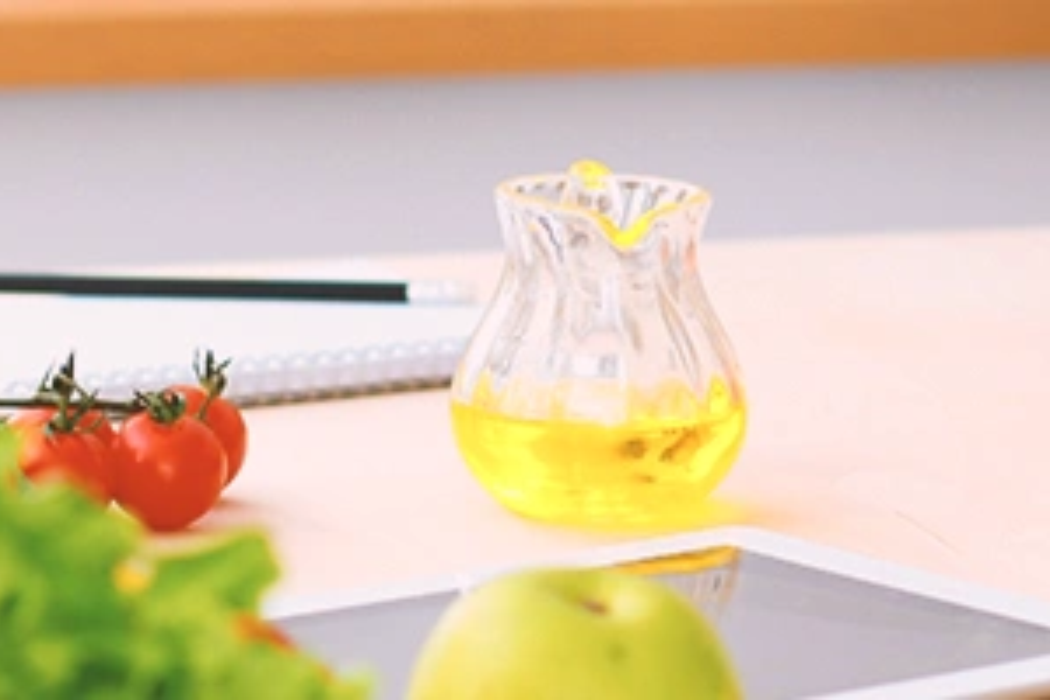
Would you say the glass oil cruet at (600, 355) is behind the pencil at (183, 288), depth-wise, from the camera's view?
[A] Yes [B] No
Answer:
B
what is distance of the spot at (666, 386) to the camera
[A] 12 ft [B] 7 ft [C] 21 ft [D] 4 ft
Answer:
D
Report the depth value at the white notepad at (127, 348). Roughly is fine.
Answer:
5 ft.
How much distance separates the camera from the spot at (526, 488)?
[A] 3 ft [B] 4 ft
Answer:
B
Please give distance of the spot at (666, 386) from the white notepad at (127, 348). Roughly is fine.
Answer:
1 ft.
What's the z-distance of the spot at (687, 404) from the camera?
[A] 4 ft [B] 9 ft
Answer:
A
